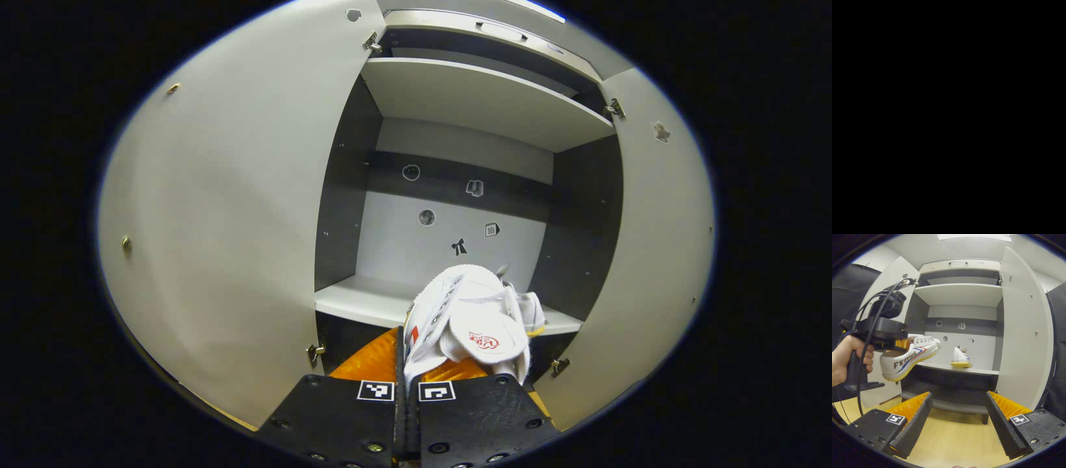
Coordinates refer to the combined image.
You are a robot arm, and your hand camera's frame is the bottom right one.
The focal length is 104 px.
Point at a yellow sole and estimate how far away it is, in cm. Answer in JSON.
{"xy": [961, 364], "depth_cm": 38.7}
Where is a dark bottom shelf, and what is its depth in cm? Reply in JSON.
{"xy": [950, 403], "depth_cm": 42.8}
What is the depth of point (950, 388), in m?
0.59
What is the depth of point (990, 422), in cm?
40.2
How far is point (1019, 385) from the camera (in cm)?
20.3
